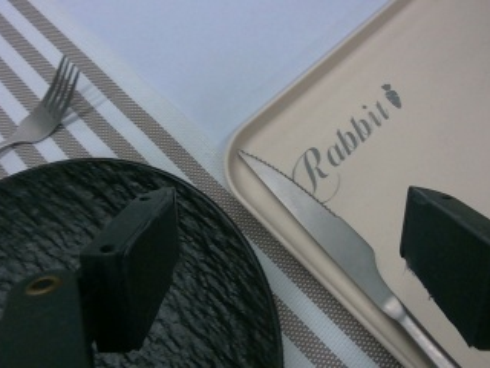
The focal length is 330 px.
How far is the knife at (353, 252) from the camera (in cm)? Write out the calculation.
Real size ≈ 1.9 cm
Opposite edges: (340, 266), (365, 242)
Size in pixels = √((365 − 340)² + (266 − 242)²) = 35 px
Depth = focal length × real size ÷ size in pixels = 330 × 1.9 ÷ 35 = 17.9 cm
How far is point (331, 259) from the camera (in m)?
0.19
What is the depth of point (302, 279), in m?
0.19
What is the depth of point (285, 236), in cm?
19.1
